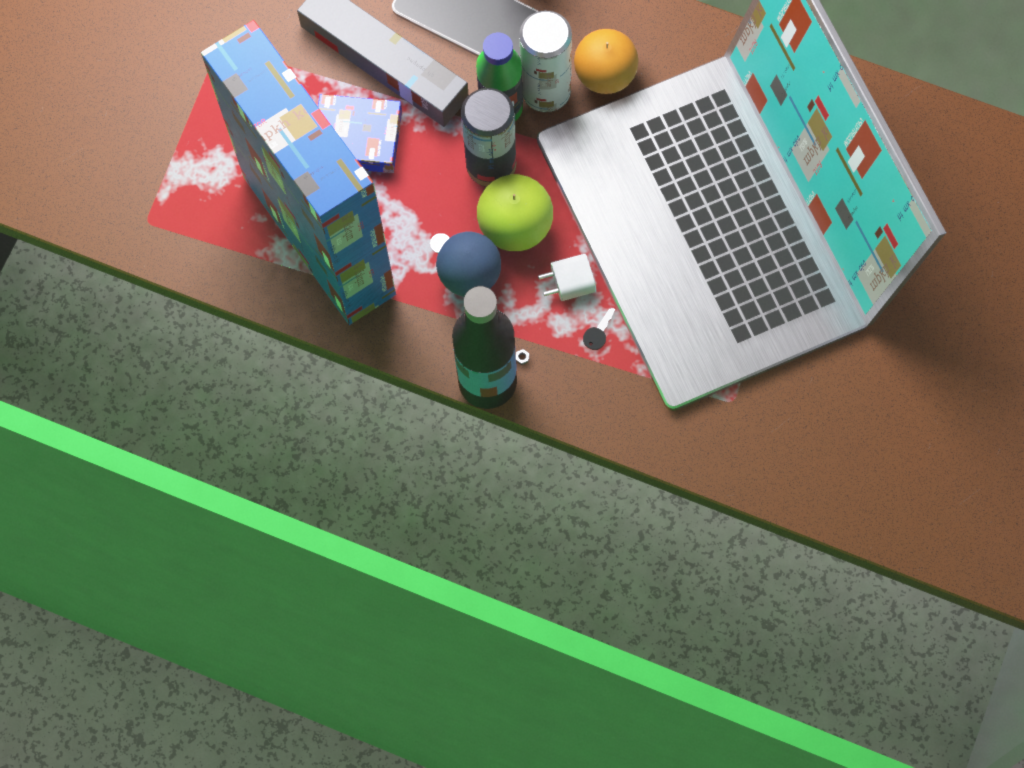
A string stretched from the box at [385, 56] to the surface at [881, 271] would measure 1.9 ft.
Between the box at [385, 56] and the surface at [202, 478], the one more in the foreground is the box at [385, 56].
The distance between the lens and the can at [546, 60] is 7.0 ft.
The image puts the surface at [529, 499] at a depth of 9.9 ft.
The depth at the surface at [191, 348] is 10.1 ft.
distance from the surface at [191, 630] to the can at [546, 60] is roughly 2.8 ft
